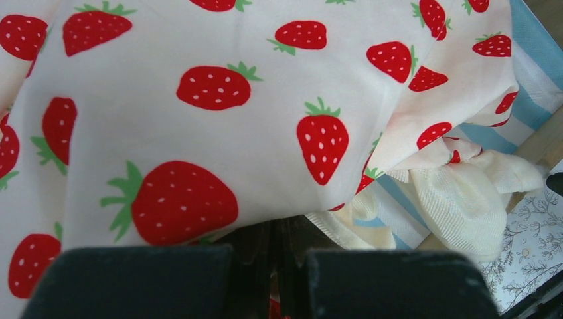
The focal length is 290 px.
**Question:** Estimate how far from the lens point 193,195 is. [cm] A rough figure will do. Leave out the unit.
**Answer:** 8

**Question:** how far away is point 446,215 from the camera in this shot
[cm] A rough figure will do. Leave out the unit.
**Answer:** 15

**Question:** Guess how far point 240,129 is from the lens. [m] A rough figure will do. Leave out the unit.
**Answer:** 0.09

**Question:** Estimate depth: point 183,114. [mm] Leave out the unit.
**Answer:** 94

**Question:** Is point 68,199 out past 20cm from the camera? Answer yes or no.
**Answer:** No.

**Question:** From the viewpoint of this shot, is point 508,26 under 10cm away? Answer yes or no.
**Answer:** No.

